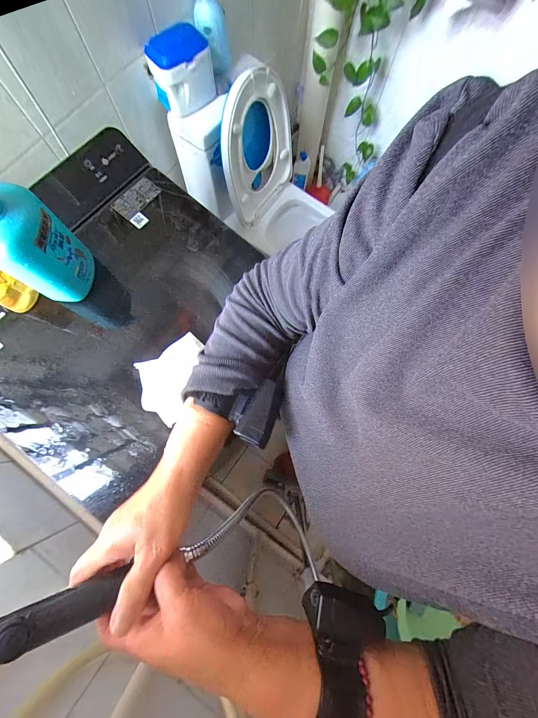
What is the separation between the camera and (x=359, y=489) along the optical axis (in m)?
0.233

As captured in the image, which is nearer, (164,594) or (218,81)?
(164,594)

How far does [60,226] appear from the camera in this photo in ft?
1.382

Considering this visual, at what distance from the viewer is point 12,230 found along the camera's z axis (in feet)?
1.115

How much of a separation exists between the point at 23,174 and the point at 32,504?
735 mm

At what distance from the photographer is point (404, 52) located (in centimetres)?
103.5

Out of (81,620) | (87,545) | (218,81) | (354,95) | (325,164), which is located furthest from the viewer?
(325,164)

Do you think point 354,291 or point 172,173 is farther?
point 172,173

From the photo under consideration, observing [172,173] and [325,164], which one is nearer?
[172,173]

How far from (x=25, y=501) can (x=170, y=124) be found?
1049 mm

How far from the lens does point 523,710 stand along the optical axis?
172 millimetres

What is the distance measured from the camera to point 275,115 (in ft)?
3.100

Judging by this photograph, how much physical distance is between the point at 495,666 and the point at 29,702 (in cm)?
44.3

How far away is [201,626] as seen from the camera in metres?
0.216

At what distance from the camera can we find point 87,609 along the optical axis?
9.19 inches

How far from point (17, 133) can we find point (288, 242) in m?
0.952

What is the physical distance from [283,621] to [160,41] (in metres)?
1.149

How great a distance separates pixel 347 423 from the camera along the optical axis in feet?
0.815

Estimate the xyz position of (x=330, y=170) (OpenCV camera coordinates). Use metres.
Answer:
(0.336, -1.023, 1.514)

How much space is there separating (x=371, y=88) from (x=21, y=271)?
1397 millimetres

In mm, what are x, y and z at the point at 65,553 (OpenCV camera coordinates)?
(-344, 329, 471)

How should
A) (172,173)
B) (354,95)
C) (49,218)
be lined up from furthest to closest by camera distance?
(354,95) > (172,173) > (49,218)

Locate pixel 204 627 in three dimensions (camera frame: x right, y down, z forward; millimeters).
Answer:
(-50, 208, 216)
